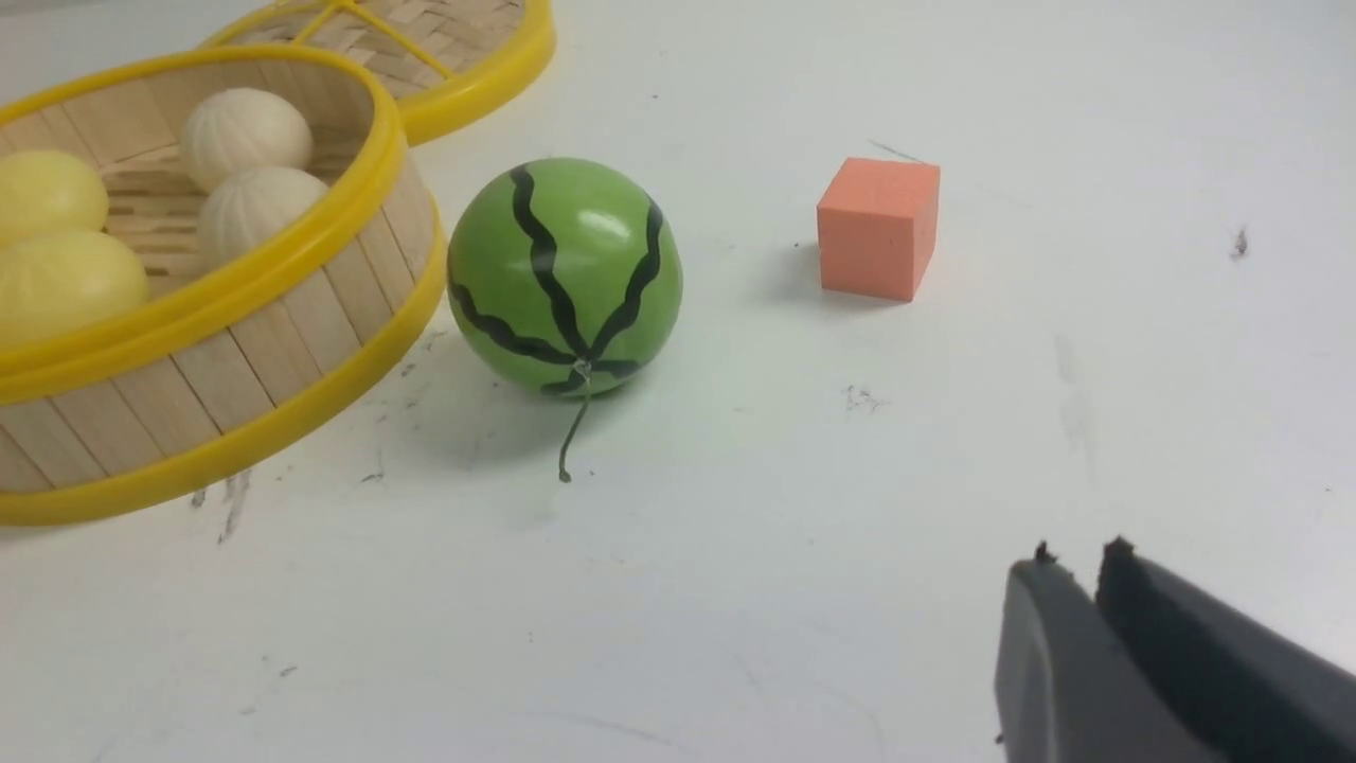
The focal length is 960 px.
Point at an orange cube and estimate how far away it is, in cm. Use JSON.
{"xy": [877, 228], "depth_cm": 32.2}
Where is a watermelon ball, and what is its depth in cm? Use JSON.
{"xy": [564, 278], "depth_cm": 27.6}
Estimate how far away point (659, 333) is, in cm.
30.3
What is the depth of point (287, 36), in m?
0.519
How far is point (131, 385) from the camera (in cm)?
29.1
